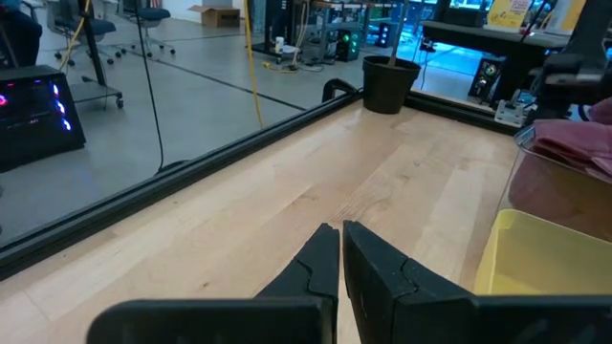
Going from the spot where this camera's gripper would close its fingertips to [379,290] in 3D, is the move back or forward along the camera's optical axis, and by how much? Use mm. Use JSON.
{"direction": "back", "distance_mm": 40}

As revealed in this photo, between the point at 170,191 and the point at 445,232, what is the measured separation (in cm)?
32.4

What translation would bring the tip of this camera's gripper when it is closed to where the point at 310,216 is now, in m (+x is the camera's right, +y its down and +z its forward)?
(-0.008, 0.028, 0.246)

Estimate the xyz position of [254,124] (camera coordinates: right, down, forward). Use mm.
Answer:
(-472, -444, 2722)

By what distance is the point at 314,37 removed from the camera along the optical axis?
488.9 cm

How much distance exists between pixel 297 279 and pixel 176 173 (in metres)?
0.350

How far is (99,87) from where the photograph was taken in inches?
110.74

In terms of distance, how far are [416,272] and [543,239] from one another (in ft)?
0.913

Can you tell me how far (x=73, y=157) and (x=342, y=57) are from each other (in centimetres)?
420.3

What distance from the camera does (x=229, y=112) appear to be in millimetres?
2898

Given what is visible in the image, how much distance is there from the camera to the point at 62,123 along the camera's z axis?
2.023 meters

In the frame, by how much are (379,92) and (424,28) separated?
76.5cm

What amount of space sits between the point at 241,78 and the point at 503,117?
140.37 inches

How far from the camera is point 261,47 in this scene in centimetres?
495.3

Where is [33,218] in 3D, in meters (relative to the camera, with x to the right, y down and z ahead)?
(-1.355, 0.213, 1.511)

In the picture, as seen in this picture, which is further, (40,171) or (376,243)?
(40,171)

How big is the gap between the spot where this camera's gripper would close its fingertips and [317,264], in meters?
0.039

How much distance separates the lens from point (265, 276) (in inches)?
10.98

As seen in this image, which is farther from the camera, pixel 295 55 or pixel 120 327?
pixel 295 55

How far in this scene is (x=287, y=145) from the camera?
50.0cm

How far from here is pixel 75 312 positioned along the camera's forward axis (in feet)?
0.763

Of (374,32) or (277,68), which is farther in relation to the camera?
(374,32)

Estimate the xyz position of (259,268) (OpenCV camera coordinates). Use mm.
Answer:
(-45, 87, 285)

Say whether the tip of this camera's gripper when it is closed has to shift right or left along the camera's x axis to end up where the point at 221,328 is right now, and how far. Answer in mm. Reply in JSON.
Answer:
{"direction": "left", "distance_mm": 20}

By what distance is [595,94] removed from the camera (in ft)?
1.131

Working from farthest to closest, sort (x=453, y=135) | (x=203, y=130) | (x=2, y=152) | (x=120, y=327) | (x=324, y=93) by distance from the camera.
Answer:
(x=203, y=130), (x=2, y=152), (x=324, y=93), (x=453, y=135), (x=120, y=327)

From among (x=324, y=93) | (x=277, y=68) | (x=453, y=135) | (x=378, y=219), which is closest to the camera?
(x=378, y=219)
